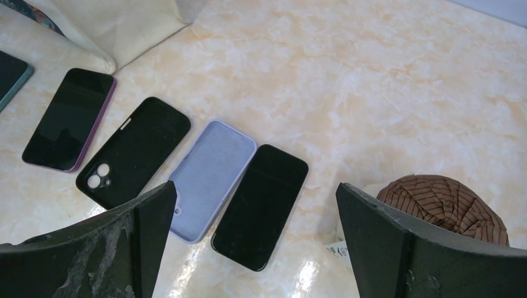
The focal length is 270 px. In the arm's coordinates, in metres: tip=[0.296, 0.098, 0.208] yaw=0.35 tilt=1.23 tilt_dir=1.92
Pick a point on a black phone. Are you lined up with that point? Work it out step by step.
Black phone: at (246, 236)
Spot straight below the gripper: (254, 223)
Error right in the image ≈ -0.010 m
Error up in the image ≈ -0.016 m
Image right, in the arm's axes = (cos(yaw), sin(yaw)) = (cos(0.35), sin(0.35)) = (0.939, 0.343)
Image up, in the arm's axes = (-sin(yaw), cos(yaw)) = (-0.343, 0.939)
Move = error right × image right + error up × image up = -0.010 × (0.939, 0.343) + (-0.016) × (-0.343, 0.939) = (-0.004, -0.018) m
New position = tip + move = (0.296, 0.098) + (-0.004, -0.018) = (0.292, 0.080) m
Distance to move = √((-0.004)² + (-0.018)²) = 0.018 m
Lined up (within 0.02 m)? 0.018 < 0.02, so yes
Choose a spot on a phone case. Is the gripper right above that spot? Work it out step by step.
Phone case: at (136, 150)
Spot straight below the gripper: (254, 223)
Error right in the image ≈ -0.157 m
Error up in the image ≈ 0.090 m
Image right, in the arm's axes = (cos(yaw), sin(yaw)) = (cos(0.35), sin(0.35)) = (0.939, 0.343)
Image up, in the arm's axes = (-sin(yaw), cos(yaw)) = (-0.343, 0.939)
Move = error right × image right + error up × image up = -0.157 × (0.939, 0.343) + 0.090 × (-0.343, 0.939) = (-0.178, 0.031) m
New position = tip + move = (0.296, 0.098) + (-0.178, 0.031) = (0.118, 0.129) m
Distance to move = √((-0.178)² + 0.031²) = 0.181 m
Lined up (within 0.02 m)? 0.181 ≥ 0.02, so no
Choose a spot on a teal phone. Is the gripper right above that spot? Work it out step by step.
Teal phone: at (15, 69)
Spot straight below the gripper: (254, 223)
Error right in the image ≈ -0.342 m
Error up in the image ≈ 0.205 m
Image right, in the arm's axes = (cos(yaw), sin(yaw)) = (cos(0.35), sin(0.35)) = (0.939, 0.343)
Image up, in the arm's axes = (-sin(yaw), cos(yaw)) = (-0.343, 0.939)
Move = error right × image right + error up × image up = -0.342 × (0.939, 0.343) + 0.205 × (-0.343, 0.939) = (-0.391, 0.075) m
New position = tip + move = (0.296, 0.098) + (-0.391, 0.075) = (-0.095, 0.173) m
Distance to move = √((-0.391)² + 0.075²) = 0.398 m
Lined up (within 0.02 m)? 0.398 ≥ 0.02, so no
